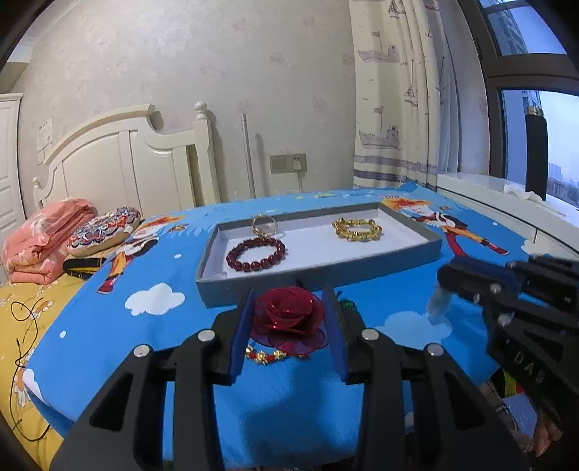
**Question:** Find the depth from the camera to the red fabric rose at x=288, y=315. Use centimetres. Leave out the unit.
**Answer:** 10.5

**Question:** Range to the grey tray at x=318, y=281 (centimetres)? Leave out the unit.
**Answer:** 21.5

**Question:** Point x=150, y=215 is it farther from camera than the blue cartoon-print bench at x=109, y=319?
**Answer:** Yes

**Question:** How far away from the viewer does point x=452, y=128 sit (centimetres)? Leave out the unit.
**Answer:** 52.7

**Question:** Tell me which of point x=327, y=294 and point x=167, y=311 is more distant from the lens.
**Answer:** point x=167, y=311

